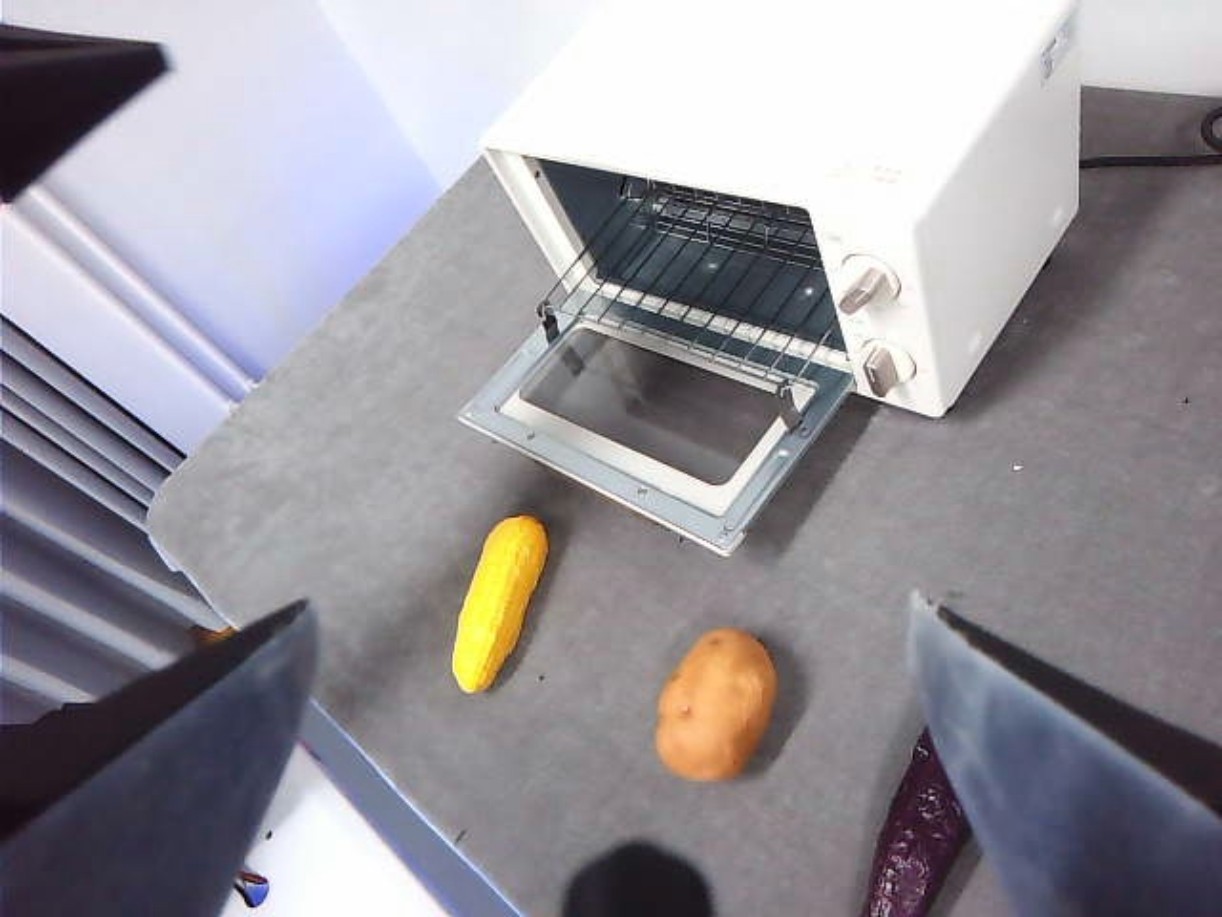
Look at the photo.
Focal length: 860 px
Check the length of the potato at pixel <715, 705>. I need it in m.
0.090 m
Check the length of the corn cob at pixel <516, 545>. I need it in m.
0.131 m
0.1 m of clearance, enough for the potato at pixel <715, 705>?
yes
I'd like to know the distance between the corn cob at pixel <516, 545> and the potato at pixel <715, 705>. I need it in m.
0.205 m
Looking at the picture, what's the actual width of the corn cob at pixel <516, 545>? I need it in m.
0.042 m
What's the z-distance of the eggplant at pixel <927, 830> from the camera? I need it in m.
0.438 m
